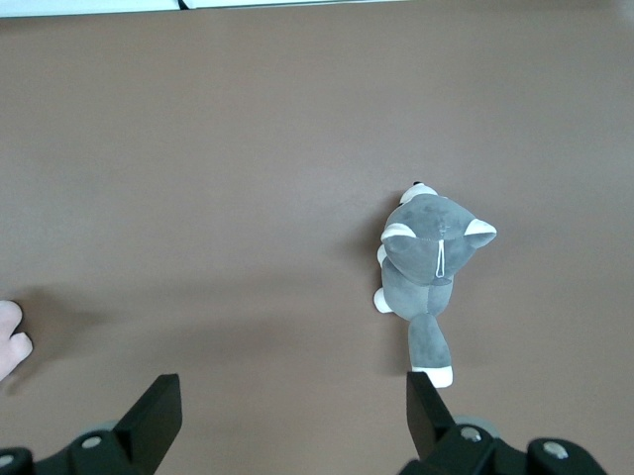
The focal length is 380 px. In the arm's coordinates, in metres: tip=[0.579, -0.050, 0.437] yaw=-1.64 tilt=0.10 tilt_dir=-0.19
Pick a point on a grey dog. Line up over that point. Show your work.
Grey dog: at (428, 267)
Going straight down, the gripper lands at: (306, 272)
Error right in the picture: about 0.152 m
Error up in the picture: about 0.019 m
Picture right, in the arm's axes = (cos(yaw), sin(yaw)) = (cos(-1.64), sin(-1.64)) = (-0.069, -0.998)
Picture up, in the arm's axes = (-sin(yaw), cos(yaw)) = (0.998, -0.069)
Move = error right * picture right + error up * picture up = 0.152 * (-0.069, -0.998) + 0.019 * (0.998, -0.069) = (0.008, -0.153) m
New position = tip + move = (0.579, -0.050) + (0.008, -0.153) = (0.587, -0.203) m
Length of the move = sqrt(0.008^2 + (-0.153)^2) = 0.153 m
Lined up to begin with (within 0.02 m)? 0.153 >= 0.02, so no
